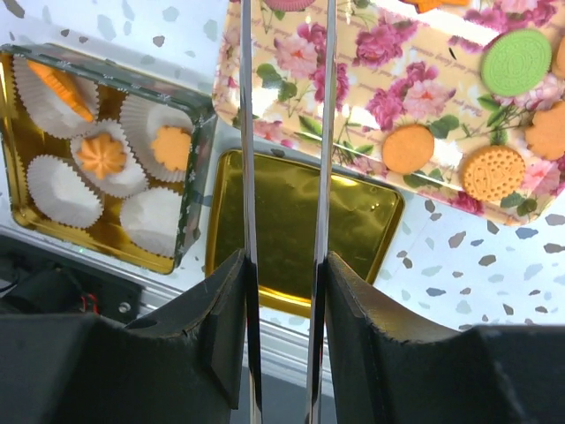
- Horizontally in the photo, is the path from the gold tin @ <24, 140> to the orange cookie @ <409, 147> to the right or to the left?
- right
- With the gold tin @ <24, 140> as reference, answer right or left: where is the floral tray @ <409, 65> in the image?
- right
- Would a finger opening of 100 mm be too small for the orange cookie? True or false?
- false
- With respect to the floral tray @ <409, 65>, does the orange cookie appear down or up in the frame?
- down
